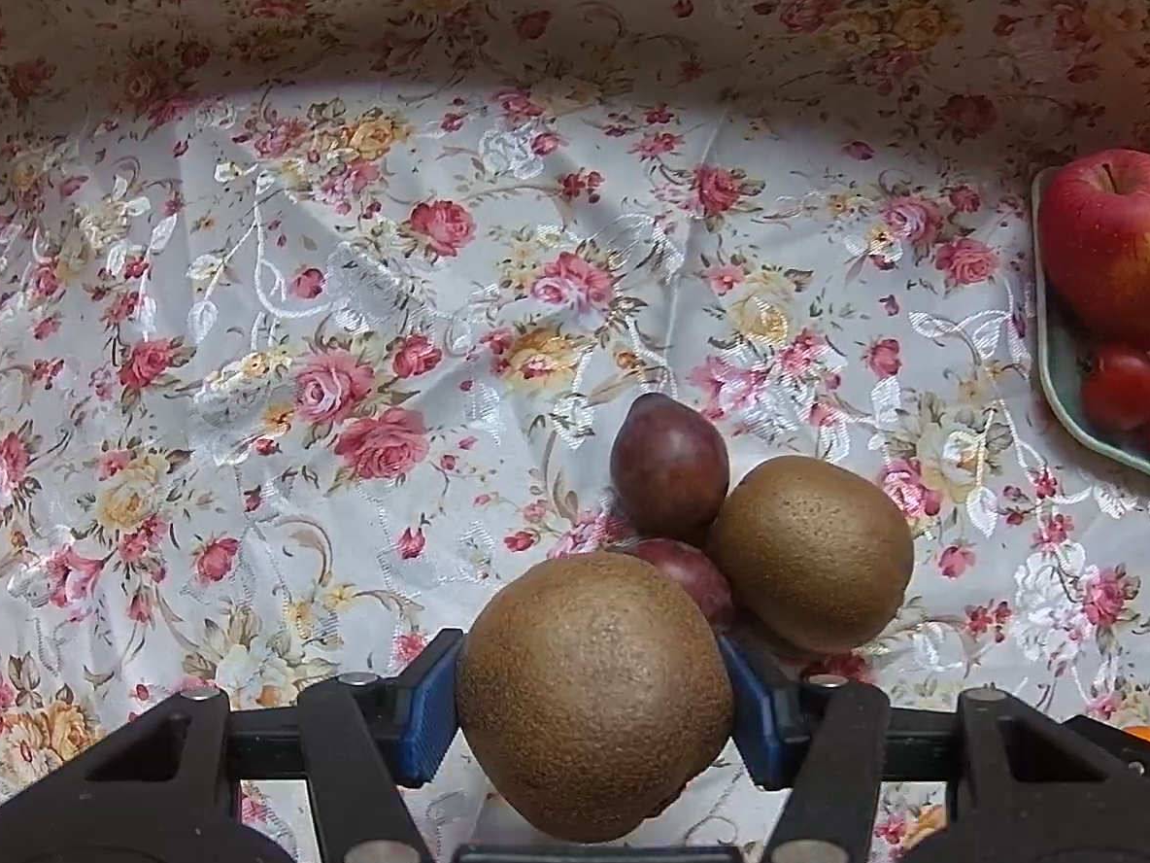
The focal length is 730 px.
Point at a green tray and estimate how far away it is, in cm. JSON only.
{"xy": [1059, 350], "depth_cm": 23.5}
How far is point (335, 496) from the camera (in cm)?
21.6
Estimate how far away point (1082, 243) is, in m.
0.205
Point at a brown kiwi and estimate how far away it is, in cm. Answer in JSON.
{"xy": [594, 696], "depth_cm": 11.3}
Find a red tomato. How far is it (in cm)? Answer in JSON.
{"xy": [1124, 398], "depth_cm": 21.3}
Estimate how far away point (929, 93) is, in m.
0.258
